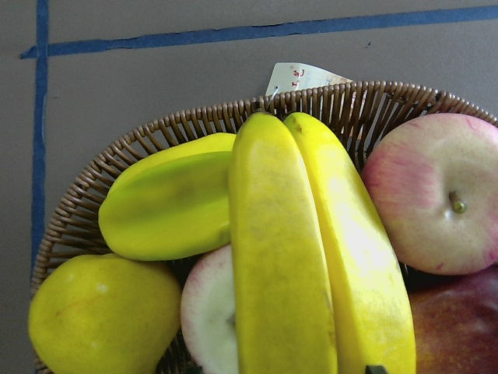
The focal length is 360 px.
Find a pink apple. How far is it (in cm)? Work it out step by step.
Location: (429, 174)
Opposite edges: (429, 114), (429, 272)
Size in pixels = 272 - 114 = 158 px
Actual size ≈ 7.7 cm
Depth = focal length × actual size / size in pixels = 360 × 7.7 / 158 = 17.5 cm
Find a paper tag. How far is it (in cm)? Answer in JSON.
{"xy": [289, 75], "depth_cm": 25.4}
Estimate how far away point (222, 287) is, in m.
0.168
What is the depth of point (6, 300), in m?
0.253
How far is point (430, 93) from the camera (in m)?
0.210
